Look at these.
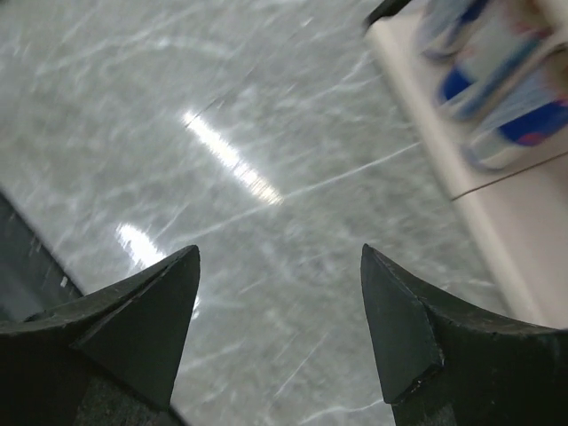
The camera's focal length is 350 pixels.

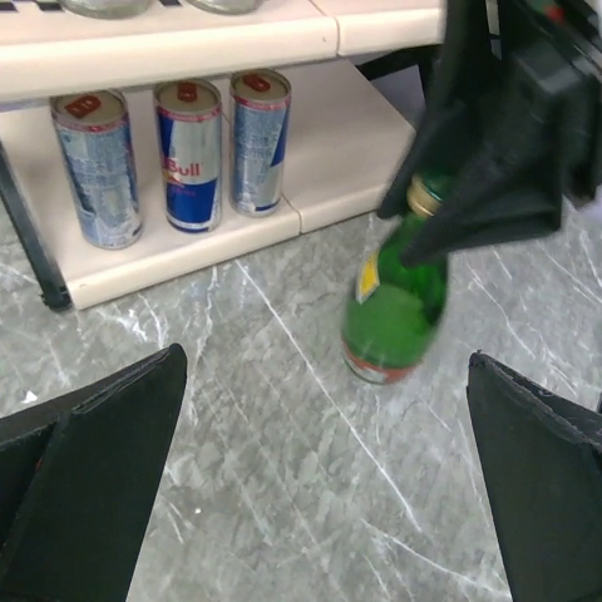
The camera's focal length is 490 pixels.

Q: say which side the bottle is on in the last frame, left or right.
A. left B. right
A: B
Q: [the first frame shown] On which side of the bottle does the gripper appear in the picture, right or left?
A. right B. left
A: B
